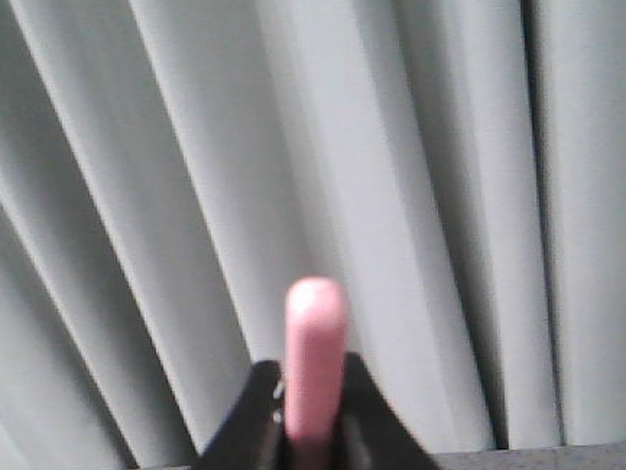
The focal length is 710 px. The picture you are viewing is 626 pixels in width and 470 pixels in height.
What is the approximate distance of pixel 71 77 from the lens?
19.92 inches

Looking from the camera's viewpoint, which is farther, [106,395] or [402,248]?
[106,395]

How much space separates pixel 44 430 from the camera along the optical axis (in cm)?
67.6

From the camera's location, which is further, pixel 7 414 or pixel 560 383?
pixel 7 414

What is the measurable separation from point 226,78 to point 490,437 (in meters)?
0.362

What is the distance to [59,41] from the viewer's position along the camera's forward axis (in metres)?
0.495

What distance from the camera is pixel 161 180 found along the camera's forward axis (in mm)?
560

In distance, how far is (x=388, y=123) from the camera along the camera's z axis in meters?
0.475

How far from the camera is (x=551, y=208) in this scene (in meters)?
0.502

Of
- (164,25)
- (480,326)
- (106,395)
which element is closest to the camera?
(164,25)

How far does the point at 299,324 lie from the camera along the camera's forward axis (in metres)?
0.086

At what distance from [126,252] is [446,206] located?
255 millimetres

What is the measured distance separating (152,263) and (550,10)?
1.157 ft

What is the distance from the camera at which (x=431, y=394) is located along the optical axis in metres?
0.582

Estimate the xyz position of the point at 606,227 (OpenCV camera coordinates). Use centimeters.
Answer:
(20.2, -0.5, 49.5)

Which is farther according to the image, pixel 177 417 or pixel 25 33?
pixel 177 417

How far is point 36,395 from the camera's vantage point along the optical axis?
65.8 centimetres

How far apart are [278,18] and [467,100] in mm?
139

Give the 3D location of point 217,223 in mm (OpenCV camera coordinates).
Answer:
(-72, -9, 534)

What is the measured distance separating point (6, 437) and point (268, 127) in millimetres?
419

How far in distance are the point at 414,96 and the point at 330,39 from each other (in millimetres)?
72

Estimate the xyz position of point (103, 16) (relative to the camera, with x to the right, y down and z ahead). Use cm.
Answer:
(-14.9, -15.5, 50.2)

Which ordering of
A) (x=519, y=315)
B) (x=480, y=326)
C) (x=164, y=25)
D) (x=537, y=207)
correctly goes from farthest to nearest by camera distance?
(x=480, y=326) > (x=519, y=315) > (x=537, y=207) > (x=164, y=25)
